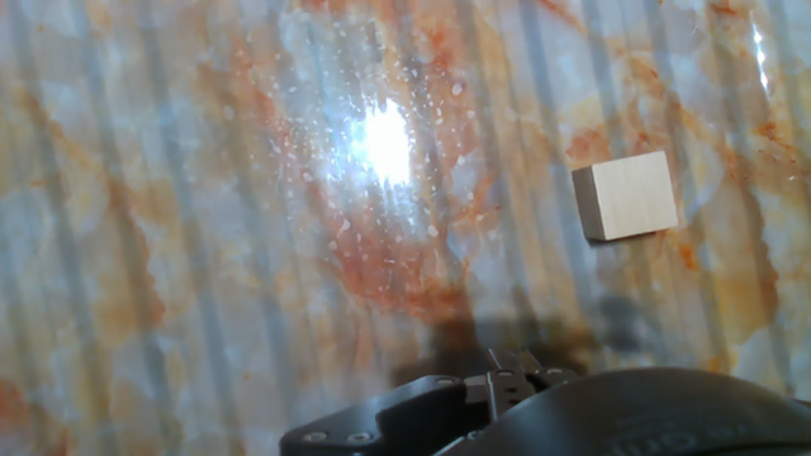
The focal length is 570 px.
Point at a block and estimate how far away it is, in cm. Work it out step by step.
Pixel: (624, 188)
Edges: (578, 207), (672, 187)
Apparent size = sqrt((672 - 578)^2 + (207 - 187)^2) = 96 px
True size ≈ 6.4 cm
Distance from the camera = focal length * true size / apparent size = 570 * 6.4 / 96 = 38.0 cm
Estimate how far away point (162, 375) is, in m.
0.419
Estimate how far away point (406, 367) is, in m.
0.422
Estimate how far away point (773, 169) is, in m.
0.426
